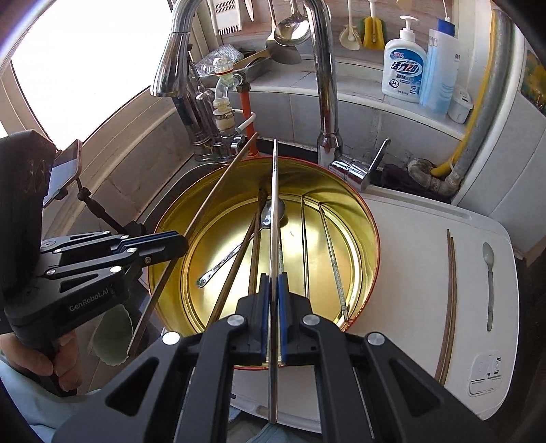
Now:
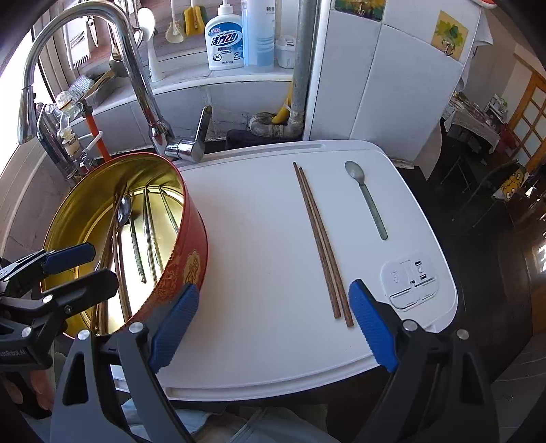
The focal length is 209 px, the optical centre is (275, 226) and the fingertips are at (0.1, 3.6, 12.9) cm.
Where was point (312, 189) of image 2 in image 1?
[456, 263]
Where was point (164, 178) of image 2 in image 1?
[325, 195]
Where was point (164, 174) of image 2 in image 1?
[325, 191]
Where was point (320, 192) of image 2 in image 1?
[461, 269]
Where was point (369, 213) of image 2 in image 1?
[487, 303]
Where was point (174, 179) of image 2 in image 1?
[338, 203]
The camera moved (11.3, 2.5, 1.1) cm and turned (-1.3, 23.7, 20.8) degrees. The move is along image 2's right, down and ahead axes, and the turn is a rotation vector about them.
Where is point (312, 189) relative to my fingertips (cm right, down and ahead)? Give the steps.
Same point in image 1: (456, 263)
Lens distortion: too large to triangulate
Depth by eye ≈ 31.7 cm
Right of the camera ≈ 5.8 cm
Down from the camera ≈ -5.7 cm
Offset = (right, down, depth) − fingertips = (5.8, -5.7, 31.7) − (0.1, 3.6, 12.9) = (5.7, -9.3, 18.8) cm
Between the fingers? no
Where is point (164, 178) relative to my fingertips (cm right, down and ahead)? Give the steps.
Same point in image 1: (325, 195)
Lens distortion: too large to triangulate
Depth by eye ≈ 29.2 cm
Right of the camera ≈ -17.5 cm
Down from the camera ≈ -7.7 cm
Offset = (right, down, depth) − fingertips = (-17.5, -7.7, 29.2) − (0.1, 3.6, 12.9) = (-17.6, -11.3, 16.3) cm
Between the fingers? no
